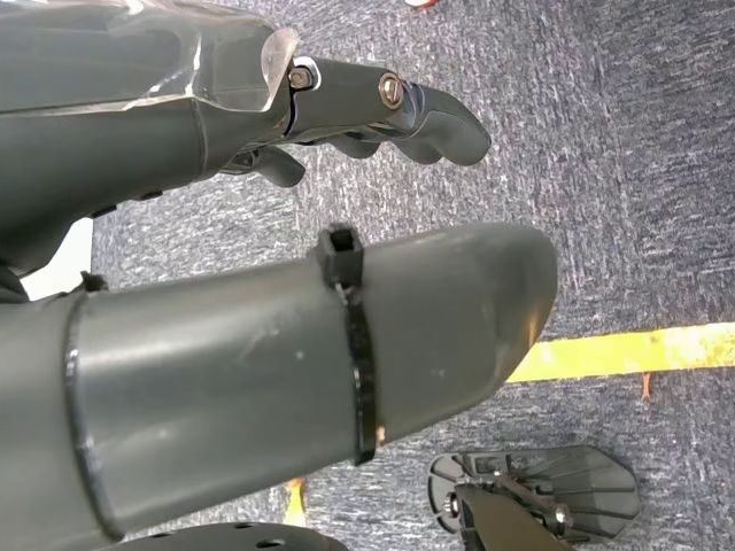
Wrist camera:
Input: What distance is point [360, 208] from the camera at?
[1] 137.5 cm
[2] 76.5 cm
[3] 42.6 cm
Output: 2
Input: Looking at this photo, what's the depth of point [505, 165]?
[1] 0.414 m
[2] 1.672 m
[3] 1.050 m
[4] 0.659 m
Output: 4
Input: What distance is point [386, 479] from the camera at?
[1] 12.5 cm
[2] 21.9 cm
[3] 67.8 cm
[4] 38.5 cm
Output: 3
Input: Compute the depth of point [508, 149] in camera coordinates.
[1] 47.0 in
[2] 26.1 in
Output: 2
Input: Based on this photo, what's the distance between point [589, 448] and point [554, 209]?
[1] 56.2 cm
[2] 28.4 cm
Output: 2
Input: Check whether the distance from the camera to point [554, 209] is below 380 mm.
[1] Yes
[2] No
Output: 2
